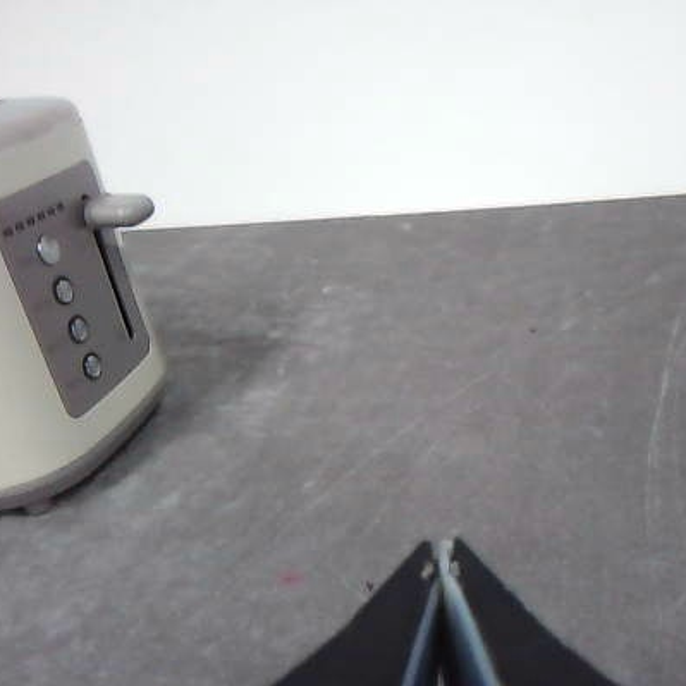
How much lateral travel brings the tool tip in line with the lever knob?

Close to 159 millimeters to the left.

Before grasping, in my camera's picture, do I need to go up or down to point straight at the lever knob?

It's up.

Distance of the lever knob from the lens?

Somewhere near 383 millimeters.

